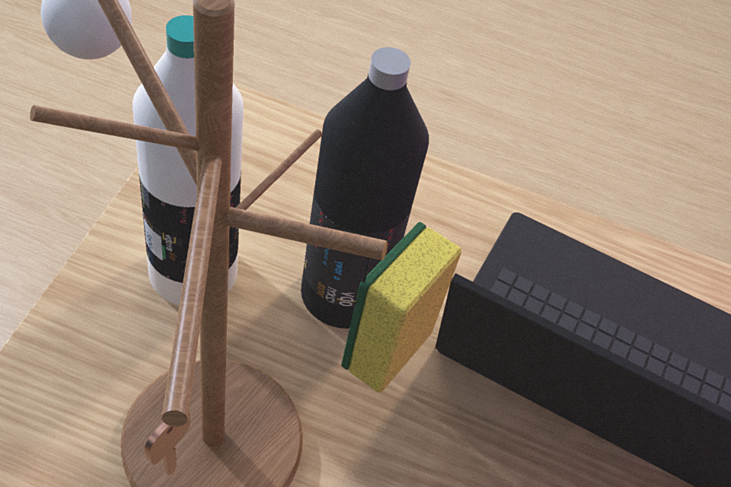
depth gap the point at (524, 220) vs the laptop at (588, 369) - 10.6 in
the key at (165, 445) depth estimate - 15.6 in
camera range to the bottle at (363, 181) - 28.9 in
